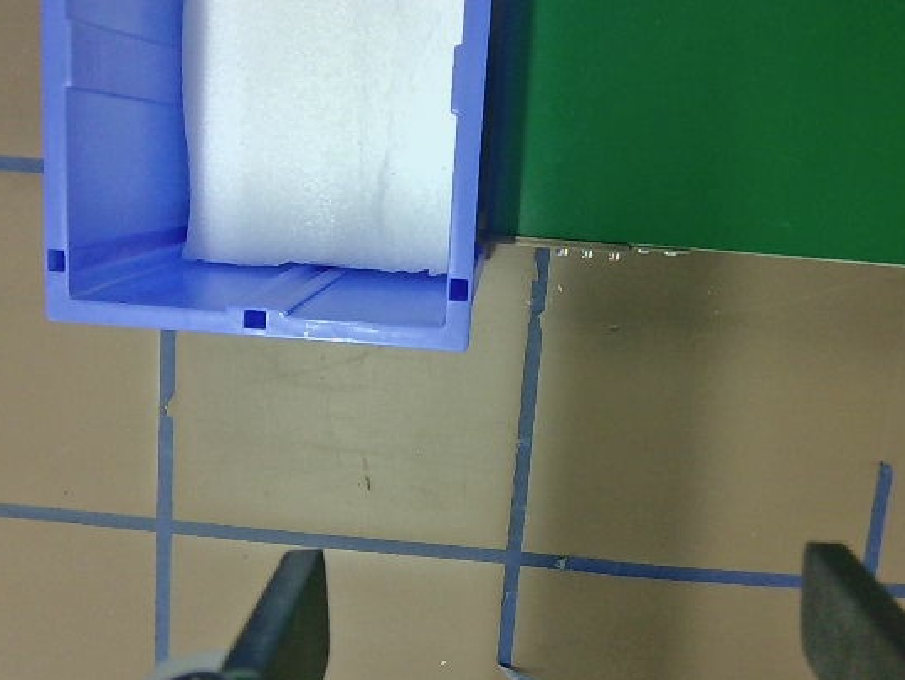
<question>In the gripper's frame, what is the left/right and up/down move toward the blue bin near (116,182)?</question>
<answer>0.21 m to the left / 0.08 m up</answer>
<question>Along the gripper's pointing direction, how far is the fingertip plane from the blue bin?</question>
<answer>0.25 m</answer>
